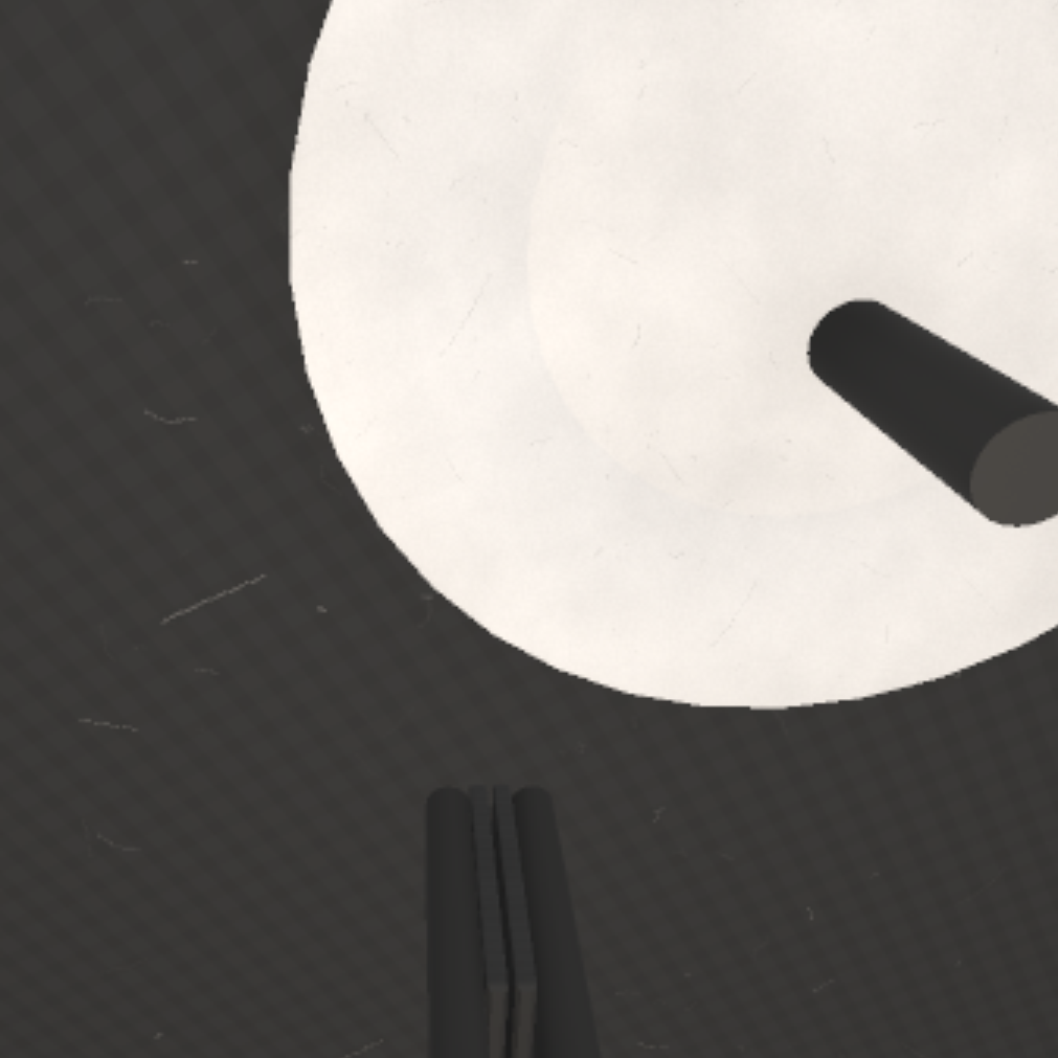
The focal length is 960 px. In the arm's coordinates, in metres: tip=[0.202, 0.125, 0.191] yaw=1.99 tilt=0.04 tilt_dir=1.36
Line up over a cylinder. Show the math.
Cylinder: pixel (955, 412)
Where the gripper would land: (439, 492)
Gap right in the picture ≈ 0.083 m
Gap up in the picture ≈ 0.035 m
Picture right, in the arm's axes = (cos(yaw), sin(yaw)) = (cos(1.99), sin(1.99)) = (-0.407, 0.913)
Picture up, in the arm's axes = (-sin(yaw), cos(yaw)) = (-0.913, -0.407)
Move = gap right · picture right + gap up · picture up = 0.083 · (-0.407, 0.913) + 0.035 · (-0.913, -0.407) = (-0.066, 0.062) m
Target = tip + move = (0.202, 0.125) + (-0.066, 0.062) = (0.136, 0.187) m
Length of the move = √((-0.066)² + 0.062²) = 0.091 m
Lined up to begin with (within 0.02 m)? 0.091 ≥ 0.02, so no
